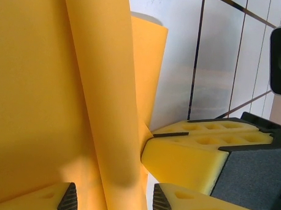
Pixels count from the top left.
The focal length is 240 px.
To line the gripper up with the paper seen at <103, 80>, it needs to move 0.004 meters to the left.
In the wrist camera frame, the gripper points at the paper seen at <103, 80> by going up.
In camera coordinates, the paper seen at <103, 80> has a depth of 0.082 meters.
